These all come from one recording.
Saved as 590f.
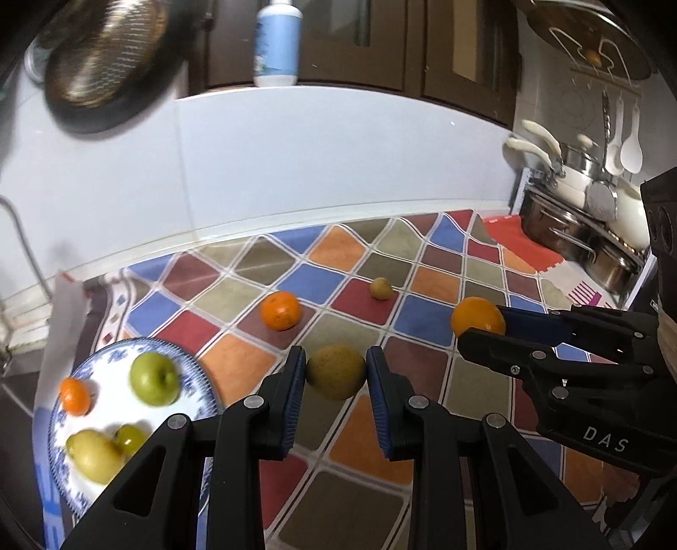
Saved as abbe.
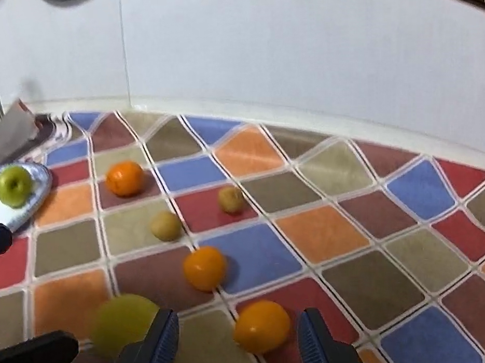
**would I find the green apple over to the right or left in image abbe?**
left

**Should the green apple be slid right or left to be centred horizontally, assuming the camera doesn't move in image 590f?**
right

